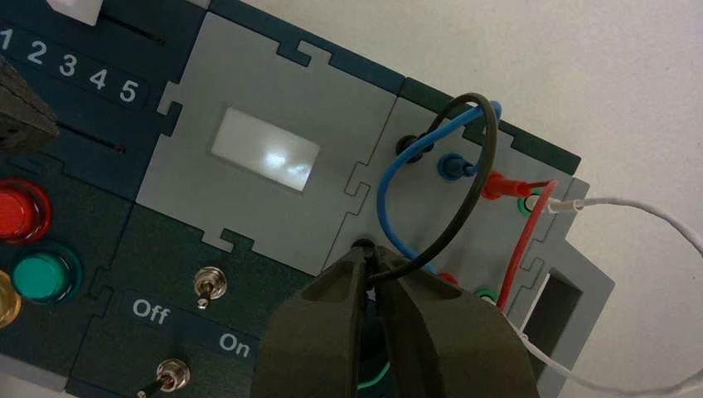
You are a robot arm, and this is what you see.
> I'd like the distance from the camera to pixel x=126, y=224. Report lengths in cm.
17.3
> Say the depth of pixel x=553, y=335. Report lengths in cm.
18.7
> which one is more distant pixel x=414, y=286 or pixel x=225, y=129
pixel x=225, y=129
